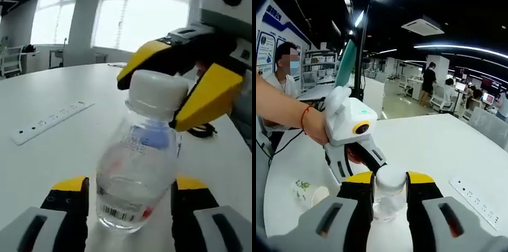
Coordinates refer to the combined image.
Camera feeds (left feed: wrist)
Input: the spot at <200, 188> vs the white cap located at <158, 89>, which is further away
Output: The spot at <200, 188>
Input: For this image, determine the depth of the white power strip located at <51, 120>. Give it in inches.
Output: 13 inches
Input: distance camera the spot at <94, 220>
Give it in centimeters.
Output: 15 centimeters
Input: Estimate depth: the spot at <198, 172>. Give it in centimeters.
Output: 25 centimeters
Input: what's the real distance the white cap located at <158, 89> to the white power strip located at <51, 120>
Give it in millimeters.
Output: 331 millimeters
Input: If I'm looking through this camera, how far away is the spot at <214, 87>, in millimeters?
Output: 68 millimeters
